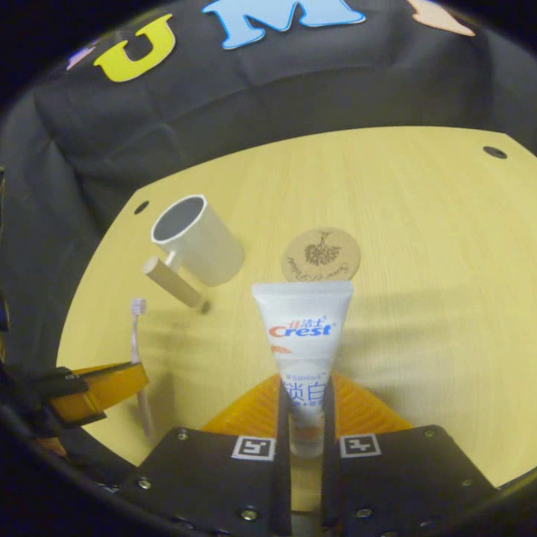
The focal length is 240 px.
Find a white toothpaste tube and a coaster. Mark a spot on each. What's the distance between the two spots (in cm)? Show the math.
White toothpaste tube: at (301, 306), depth: about 9.4 cm
Coaster: at (321, 256), depth: about 27.7 cm
Offset across the image: about 4.5 cm
Depth offset = 27.7 - 9.4 = 18.3 cm
Total distance = sqrt(offset across the image^2 + depth offset^2) = sqrt(4.5^2 + 18.3^2) = 18.8 cm
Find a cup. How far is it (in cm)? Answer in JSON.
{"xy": [192, 236], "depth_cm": 21.6}
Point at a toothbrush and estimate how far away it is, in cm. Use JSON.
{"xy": [139, 304], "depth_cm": 17.0}
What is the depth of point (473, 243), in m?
0.237
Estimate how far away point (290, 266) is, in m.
0.279
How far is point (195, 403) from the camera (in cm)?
21.1
